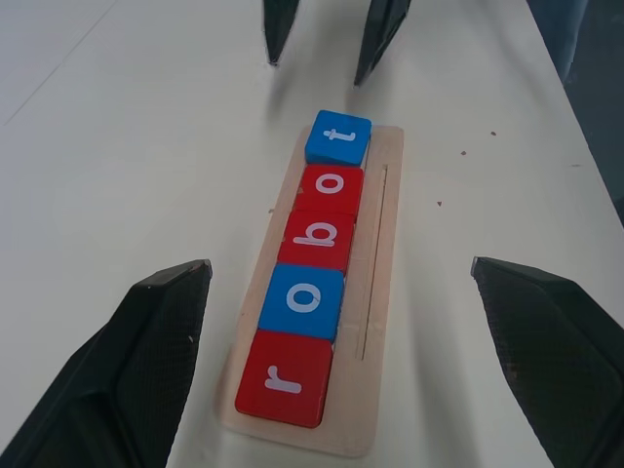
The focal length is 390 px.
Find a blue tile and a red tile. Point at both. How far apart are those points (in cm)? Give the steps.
Blue tile: pixel (304, 294), depth: about 14.4 cm
Red tile: pixel (283, 387), depth: about 12.5 cm
Gap in the image plane: about 2.8 cm
Depth gap = 14.4 - 12.5 = 1.9 cm
Total distance = sqrt(gap in the image plane^2 + depth gap^2) = sqrt(2.8^2 + 1.9^2) = 3.4 cm
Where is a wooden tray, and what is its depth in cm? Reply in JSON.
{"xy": [345, 433], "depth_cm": 12.5}
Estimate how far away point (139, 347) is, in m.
0.064
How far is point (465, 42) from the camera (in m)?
0.273
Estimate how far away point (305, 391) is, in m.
0.123
